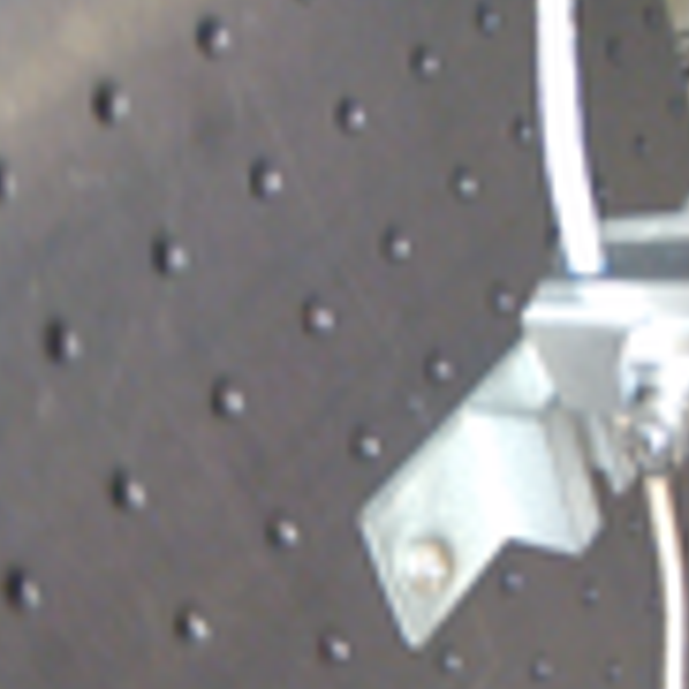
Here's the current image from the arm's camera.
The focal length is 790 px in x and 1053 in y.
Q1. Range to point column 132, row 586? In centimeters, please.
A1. 14.8

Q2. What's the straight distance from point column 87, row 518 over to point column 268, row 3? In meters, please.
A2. 0.087

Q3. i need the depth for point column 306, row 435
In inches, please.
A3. 6.7

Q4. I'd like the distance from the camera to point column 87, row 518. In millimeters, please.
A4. 143

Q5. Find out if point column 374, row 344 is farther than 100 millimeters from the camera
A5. yes

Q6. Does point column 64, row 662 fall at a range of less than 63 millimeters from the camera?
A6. no

